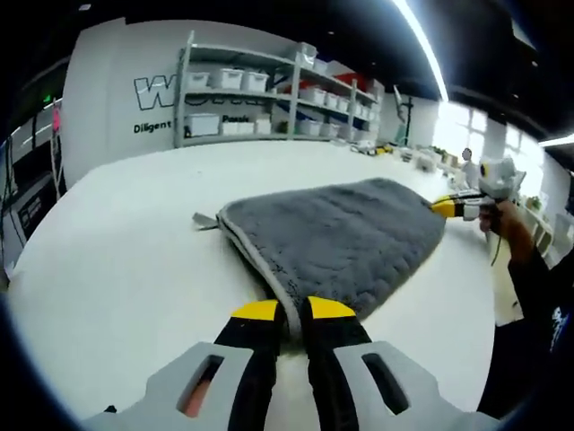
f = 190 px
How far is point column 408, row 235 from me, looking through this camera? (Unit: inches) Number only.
7.3
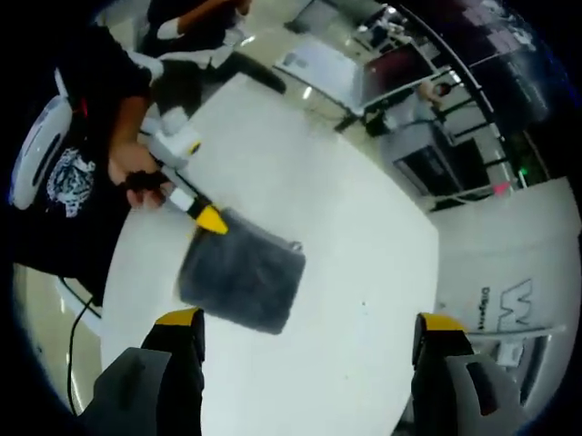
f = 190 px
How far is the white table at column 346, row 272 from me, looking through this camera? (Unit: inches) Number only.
18.5
